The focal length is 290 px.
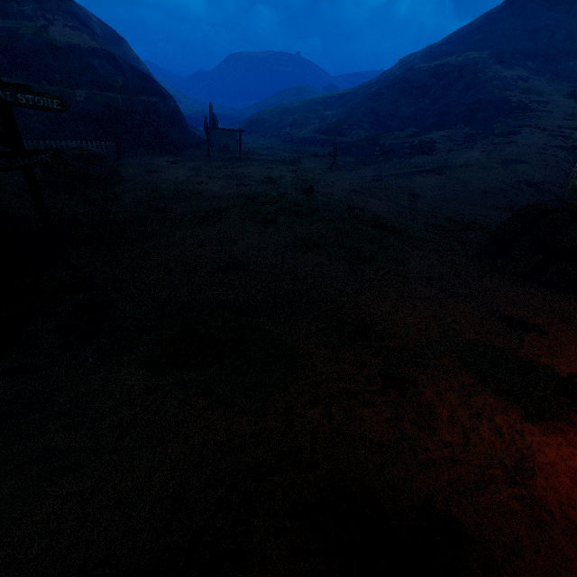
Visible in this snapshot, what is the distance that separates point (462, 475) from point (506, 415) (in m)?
1.21

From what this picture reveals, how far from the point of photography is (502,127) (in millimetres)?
23562

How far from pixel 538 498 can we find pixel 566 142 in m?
26.3

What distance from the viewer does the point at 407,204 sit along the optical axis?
539 inches

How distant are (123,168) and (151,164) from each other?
1.64 m

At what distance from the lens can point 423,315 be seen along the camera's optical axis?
543cm

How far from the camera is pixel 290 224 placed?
977 centimetres

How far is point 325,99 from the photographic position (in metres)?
54.8

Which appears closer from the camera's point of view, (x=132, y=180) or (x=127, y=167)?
(x=132, y=180)

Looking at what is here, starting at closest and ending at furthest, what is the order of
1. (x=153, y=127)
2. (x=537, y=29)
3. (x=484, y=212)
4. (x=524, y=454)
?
(x=524, y=454)
(x=484, y=212)
(x=153, y=127)
(x=537, y=29)

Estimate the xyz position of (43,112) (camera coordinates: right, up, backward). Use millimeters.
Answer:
(-14742, 10615, -17375)

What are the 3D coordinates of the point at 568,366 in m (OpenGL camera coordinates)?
(4.32, -1.20, -4.45)

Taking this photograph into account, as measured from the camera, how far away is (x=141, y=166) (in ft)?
55.0

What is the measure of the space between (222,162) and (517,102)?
26484 mm

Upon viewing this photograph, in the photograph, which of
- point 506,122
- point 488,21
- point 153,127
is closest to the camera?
point 153,127

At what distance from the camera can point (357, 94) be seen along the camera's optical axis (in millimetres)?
50094

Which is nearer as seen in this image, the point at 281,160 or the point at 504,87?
the point at 281,160

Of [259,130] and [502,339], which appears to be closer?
[502,339]

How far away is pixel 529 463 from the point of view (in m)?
3.05

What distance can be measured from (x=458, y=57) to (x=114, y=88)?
38.0m

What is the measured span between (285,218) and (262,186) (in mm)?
5504

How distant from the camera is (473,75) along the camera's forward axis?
30.5 meters

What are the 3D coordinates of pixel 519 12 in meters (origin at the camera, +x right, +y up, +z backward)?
(29.11, 34.78, -36.31)
